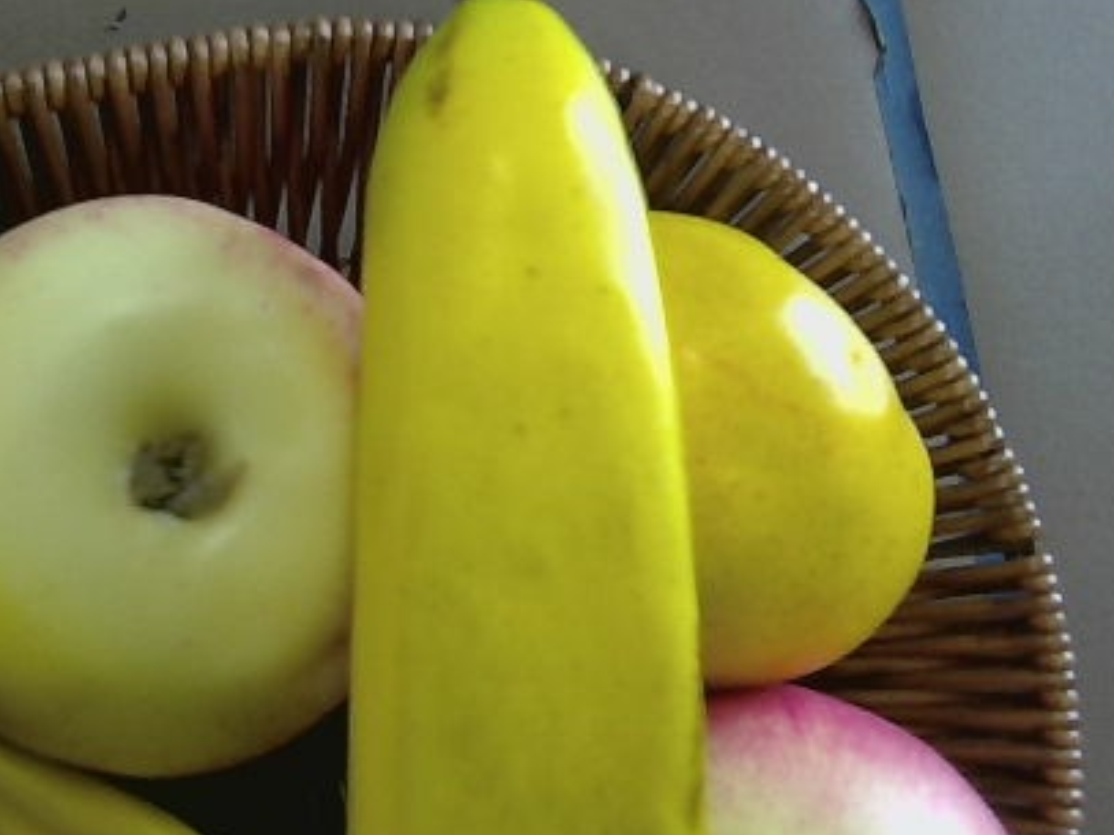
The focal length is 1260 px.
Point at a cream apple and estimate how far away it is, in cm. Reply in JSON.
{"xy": [105, 450], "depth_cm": 14.6}
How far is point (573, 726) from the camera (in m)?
0.112
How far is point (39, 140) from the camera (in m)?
0.185
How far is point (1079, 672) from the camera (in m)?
0.261
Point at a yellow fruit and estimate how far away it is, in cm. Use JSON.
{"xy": [811, 483], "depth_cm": 16.5}
